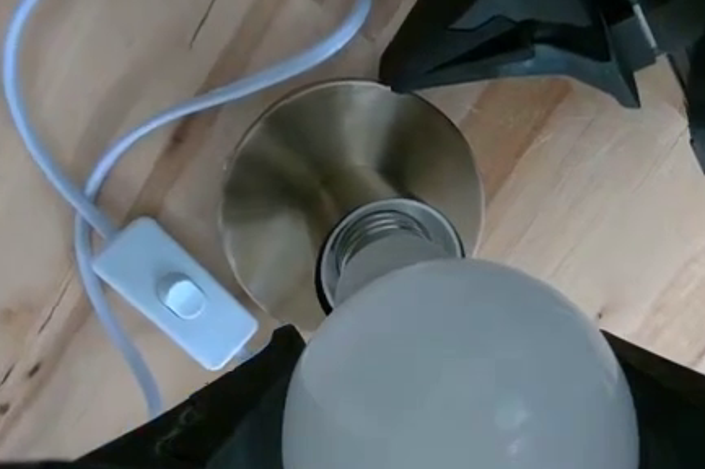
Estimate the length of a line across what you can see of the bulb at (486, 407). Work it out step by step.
Physical size ≈ 5.2 cm
Edges: (287, 407), (632, 407)
Apparent size = 632 − 287 = 345 px
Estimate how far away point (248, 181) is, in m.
0.192
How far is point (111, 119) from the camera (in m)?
0.183
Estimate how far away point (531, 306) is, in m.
0.077
